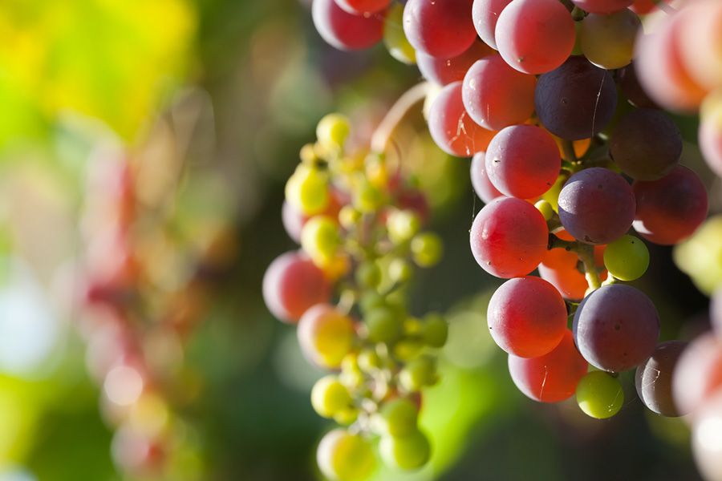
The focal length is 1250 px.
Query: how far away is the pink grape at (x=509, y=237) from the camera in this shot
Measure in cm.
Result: By my estimate, the pink grape at (x=509, y=237) is 21.8 centimeters from the camera.
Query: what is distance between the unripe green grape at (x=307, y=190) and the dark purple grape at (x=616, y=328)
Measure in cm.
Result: The actual distance between the unripe green grape at (x=307, y=190) and the dark purple grape at (x=616, y=328) is close to 10.0 centimeters.
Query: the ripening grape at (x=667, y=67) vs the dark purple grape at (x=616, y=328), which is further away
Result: Measured from the camera, the farther of the ripening grape at (x=667, y=67) and the dark purple grape at (x=616, y=328) is the dark purple grape.
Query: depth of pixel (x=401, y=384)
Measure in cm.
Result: Along the camera's viewing axis, pixel (x=401, y=384) is 27.5 centimeters out.
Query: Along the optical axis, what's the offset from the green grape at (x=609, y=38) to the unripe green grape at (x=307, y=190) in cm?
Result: Relative to the green grape at (x=609, y=38), the unripe green grape at (x=307, y=190) is further back by 7.4 centimeters.
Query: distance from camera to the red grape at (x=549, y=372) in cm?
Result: The range from the camera to the red grape at (x=549, y=372) is 23.0 centimeters.
